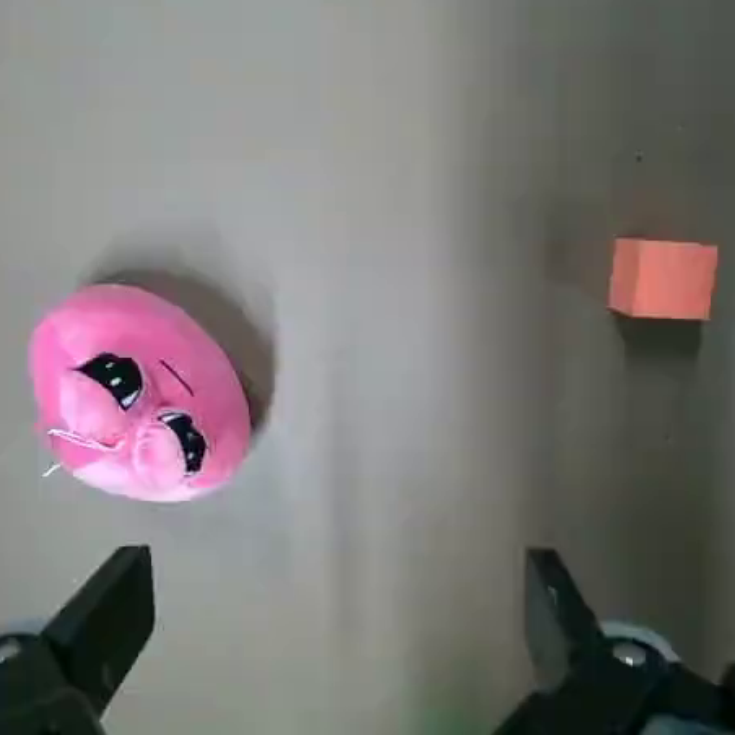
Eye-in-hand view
Question: How wide is the orange foam square block from the gripper's point of view? Use a full sentence.
Answer: For the orange foam square block, the width is 79 mm.

